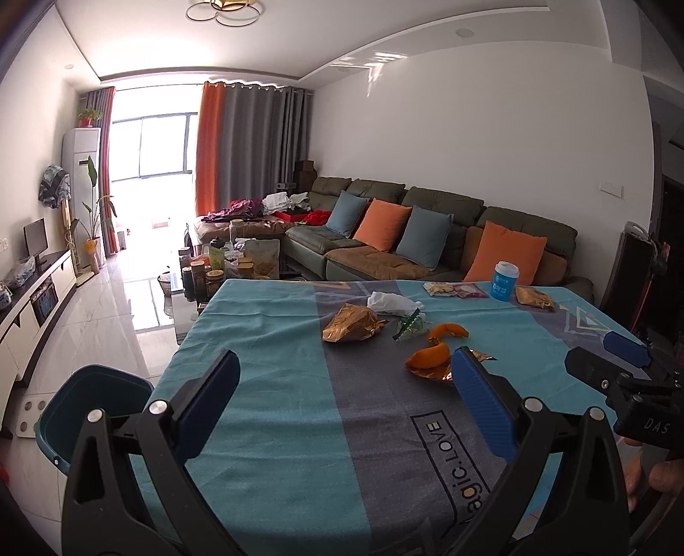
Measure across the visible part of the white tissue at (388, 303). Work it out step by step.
Real size ~ 8.9 cm
Edge pixels: (366, 301), (419, 307)
Size in the image = sqrt((419 - 366)**2 + (307 - 301)**2) = 53 px
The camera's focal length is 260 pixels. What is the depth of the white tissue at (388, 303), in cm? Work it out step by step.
Depth = focal length * real size / size in the image = 260 * 8.9 / 53 = 43.7 cm
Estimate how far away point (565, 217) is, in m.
1.252
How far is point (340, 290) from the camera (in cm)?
49.6
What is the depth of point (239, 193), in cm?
348.5
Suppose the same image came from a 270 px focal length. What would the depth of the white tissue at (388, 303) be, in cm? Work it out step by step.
Depth = focal length * real size / size in the image = 270 * 8.9 / 53 = 45.3 cm
